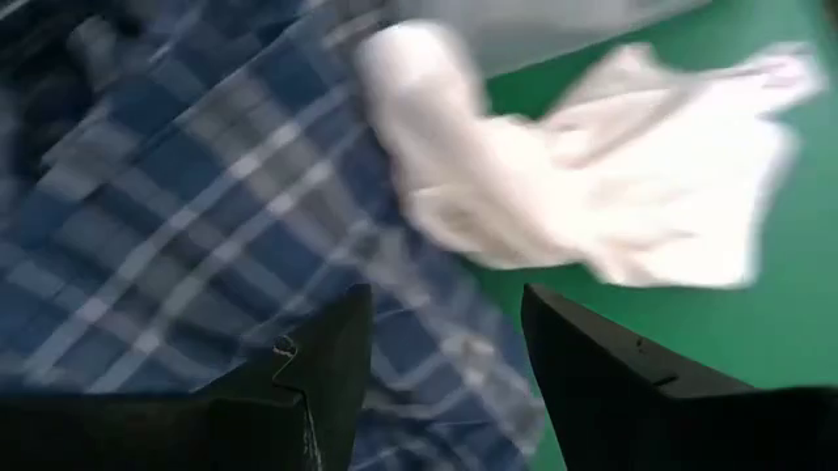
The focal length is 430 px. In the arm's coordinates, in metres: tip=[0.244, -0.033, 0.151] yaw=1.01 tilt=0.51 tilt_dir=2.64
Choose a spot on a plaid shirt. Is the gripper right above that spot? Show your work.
Plaid shirt: pixel (204, 217)
Spot straight below the gripper: (446, 303)
Error right in the picture ≈ -0.083 m
Error up in the picture ≈ 0.029 m
Picture right, in the arm's axes = (cos(yaw), sin(yaw)) = (cos(1.01), sin(1.01)) = (0.532, 0.847)
Picture up, in the arm's axes = (-sin(yaw), cos(yaw)) = (-0.847, 0.532)
Move = error right · picture right + error up · picture up = -0.083 · (0.532, 0.847) + 0.029 · (-0.847, 0.532) = (-0.069, -0.055) m
Goal = tip + move = (0.244, -0.033) + (-0.069, -0.055) = (0.175, -0.088) m
Length of the move = √((-0.069)² + (-0.055)²) = 0.088 m
Lined up (within 0.02 m)? 0.088 ≥ 0.02, so no
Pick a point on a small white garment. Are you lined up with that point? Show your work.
Small white garment: pixel (621, 187)
Spot straight below the gripper: (446, 303)
Error right in the picture ≈ 0.091 m
Error up in the picture ≈ 0.058 m
Picture right, in the arm's axes = (cos(yaw), sin(yaw)) = (cos(1.01), sin(1.01)) = (0.532, 0.847)
Picture up, in the arm's axes = (-sin(yaw), cos(yaw)) = (-0.847, 0.532)
Move = error right · picture right + error up · picture up = 0.091 · (0.532, 0.847) + 0.058 · (-0.847, 0.532) = (-0.001, 0.108) m
Goal = tip + move = (0.244, -0.033) + (-0.001, 0.108) = (0.243, 0.075) m
Length of the move = √((-0.001)² + 0.108²) = 0.108 m
Lined up (within 0.02 m)? 0.108 ≥ 0.02, so no
